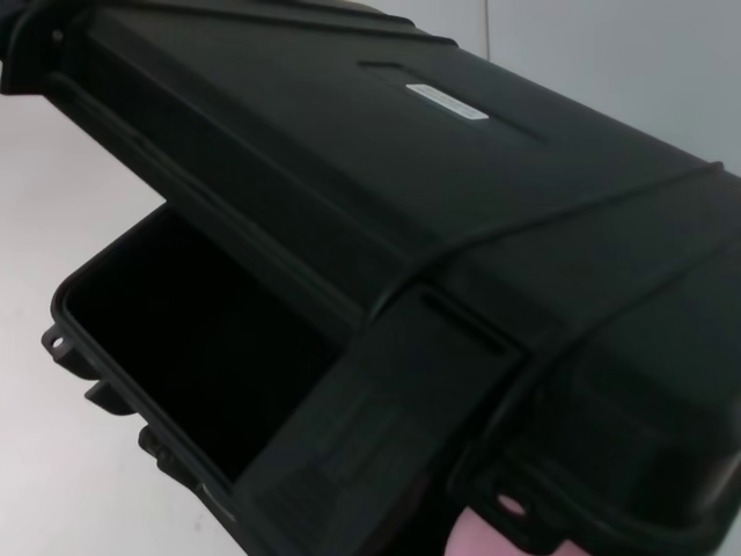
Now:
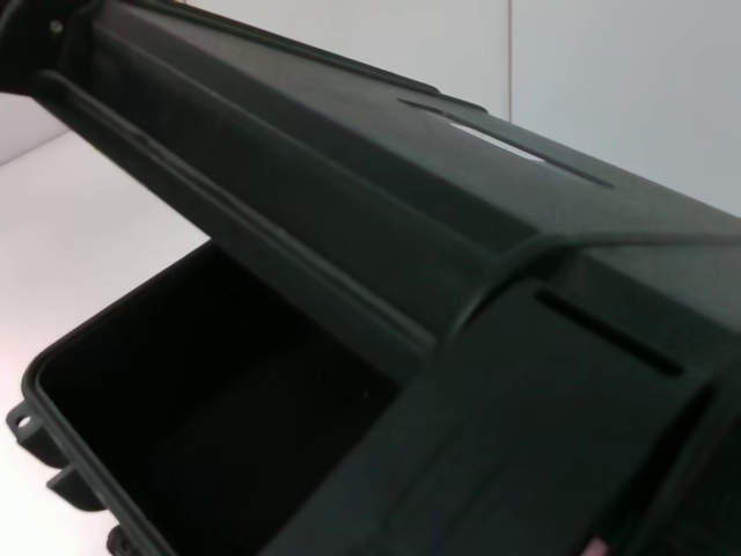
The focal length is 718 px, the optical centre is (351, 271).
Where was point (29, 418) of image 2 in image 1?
[62, 340]
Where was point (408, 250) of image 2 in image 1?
[344, 248]
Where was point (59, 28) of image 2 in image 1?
[60, 36]
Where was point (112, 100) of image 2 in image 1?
[112, 103]
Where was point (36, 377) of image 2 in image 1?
[63, 303]
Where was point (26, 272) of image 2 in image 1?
[37, 196]
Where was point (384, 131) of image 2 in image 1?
[332, 135]
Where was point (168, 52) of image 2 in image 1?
[154, 64]
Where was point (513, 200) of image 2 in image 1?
[421, 205]
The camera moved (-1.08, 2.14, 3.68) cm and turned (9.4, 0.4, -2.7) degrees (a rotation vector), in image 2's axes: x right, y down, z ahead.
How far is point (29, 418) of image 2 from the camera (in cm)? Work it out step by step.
Match in image 1: (62, 340)
Lens distortion: small
Without the rotation = (62, 340) rotated by (-9.4, -0.4, 2.7) degrees = (42, 448)
Shift in y = 448 - 418 = 30 px
Pixels from centre = 448 - 271 = 177 px
Depth = (focal length * move down - pixels from centre * move ahead) / shift = (718 * 2.14 - 177 * 3.68) / 30 = (1536.52 - 651.36) / 30 = 885.16 / 30 = 29.5 cm
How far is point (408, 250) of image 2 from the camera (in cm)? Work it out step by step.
Match in image 1: (344, 248)
Lens distortion: small
Without the rotation = (344, 248) rotated by (-9.4, -0.4, 2.7) degrees = (337, 366)
Shift in y = 366 - 250 = 116 px
Pixels from centre = 366 - 271 = 95 px
Depth = (focal length * move down - pixels from centre * move ahead) / shift = (718 * 2.14 - 95 * 3.68) / 116 = (1536.52 - 349.6) / 116 = 1186.92 / 116 = 10.2 cm
